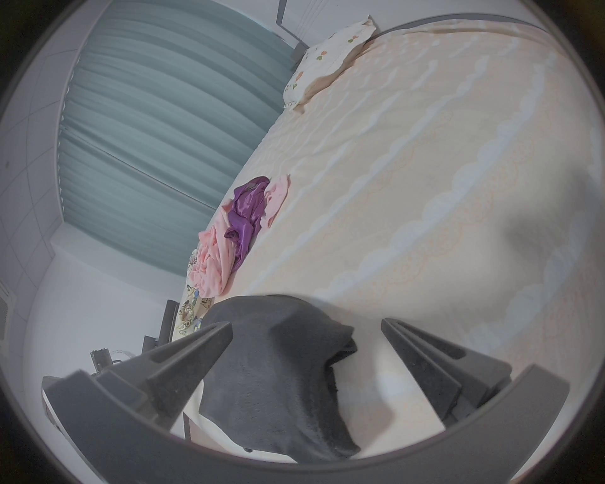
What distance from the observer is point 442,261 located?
2.97 inches

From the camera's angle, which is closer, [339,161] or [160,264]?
[339,161]

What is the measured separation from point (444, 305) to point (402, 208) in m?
0.07

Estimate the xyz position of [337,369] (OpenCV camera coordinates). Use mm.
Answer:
(25, 88, 96)

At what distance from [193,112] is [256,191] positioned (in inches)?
58.22

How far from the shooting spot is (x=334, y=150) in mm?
214

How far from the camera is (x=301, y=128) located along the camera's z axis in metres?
0.38

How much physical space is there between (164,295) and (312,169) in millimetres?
2981

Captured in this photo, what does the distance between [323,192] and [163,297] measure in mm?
2993

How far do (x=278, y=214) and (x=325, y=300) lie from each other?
17.6 cm

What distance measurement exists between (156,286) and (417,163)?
314.8cm

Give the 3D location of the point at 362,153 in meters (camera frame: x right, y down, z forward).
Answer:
(0.069, -0.101, 0.166)

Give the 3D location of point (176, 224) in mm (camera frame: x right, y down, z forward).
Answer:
(-1566, -229, 1726)

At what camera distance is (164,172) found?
4.198ft

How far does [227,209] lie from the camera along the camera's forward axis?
0.34 metres

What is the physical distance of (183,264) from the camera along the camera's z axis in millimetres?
2223

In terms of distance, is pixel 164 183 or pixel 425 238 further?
pixel 164 183

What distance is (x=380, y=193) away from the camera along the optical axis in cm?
12.9

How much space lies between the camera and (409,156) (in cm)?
11.6

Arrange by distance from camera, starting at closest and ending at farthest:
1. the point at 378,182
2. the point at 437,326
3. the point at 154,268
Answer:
the point at 437,326 < the point at 378,182 < the point at 154,268

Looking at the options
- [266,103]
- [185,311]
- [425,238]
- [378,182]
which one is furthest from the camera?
[266,103]

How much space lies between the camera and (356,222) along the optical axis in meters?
0.14
